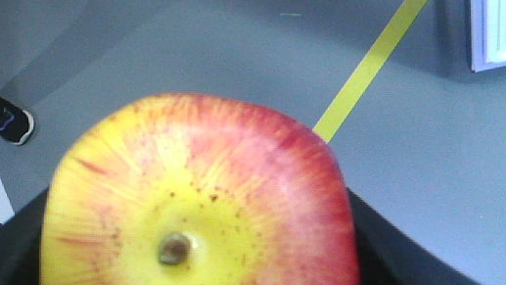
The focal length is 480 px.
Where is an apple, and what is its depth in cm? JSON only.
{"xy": [198, 228], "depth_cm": 8.7}
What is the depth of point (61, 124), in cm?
164.3
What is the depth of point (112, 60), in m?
1.721
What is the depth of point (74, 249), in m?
0.086
